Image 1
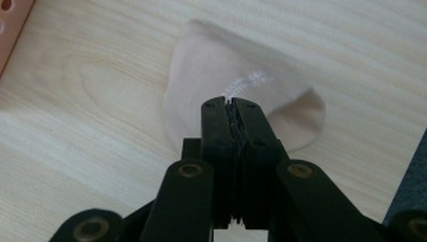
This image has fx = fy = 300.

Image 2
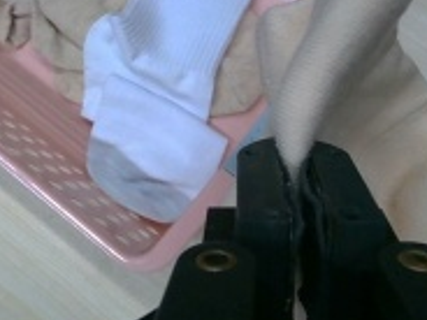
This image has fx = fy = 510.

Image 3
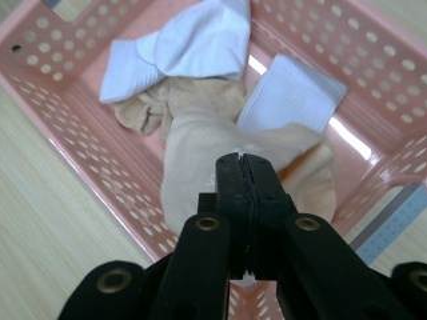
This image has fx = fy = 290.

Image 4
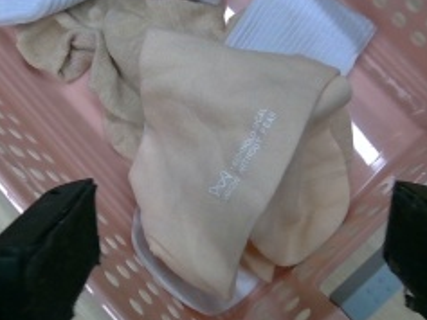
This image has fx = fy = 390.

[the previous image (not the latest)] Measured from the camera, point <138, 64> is 10.6 in away.
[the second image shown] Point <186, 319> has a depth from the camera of 2.4 in.
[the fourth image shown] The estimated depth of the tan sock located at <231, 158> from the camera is 6.5 in.
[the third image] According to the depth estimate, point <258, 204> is 3.1 in from the camera.
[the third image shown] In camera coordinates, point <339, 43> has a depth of 8.7 in.
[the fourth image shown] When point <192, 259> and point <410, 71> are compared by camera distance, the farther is point <410, 71>.
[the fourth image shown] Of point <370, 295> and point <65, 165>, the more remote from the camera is point <65, 165>.
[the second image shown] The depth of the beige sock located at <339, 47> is 4.2 in.
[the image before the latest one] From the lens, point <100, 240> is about 10.7 in away.
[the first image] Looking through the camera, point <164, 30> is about 7.4 in away.
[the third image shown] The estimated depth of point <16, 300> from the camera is 10.8 in.
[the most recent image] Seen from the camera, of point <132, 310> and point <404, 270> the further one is point <132, 310>.
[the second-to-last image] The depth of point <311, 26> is 9.2 in.
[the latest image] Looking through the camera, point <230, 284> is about 6.4 in away.
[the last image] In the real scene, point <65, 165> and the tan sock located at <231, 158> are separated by 4.4 in, point to point.
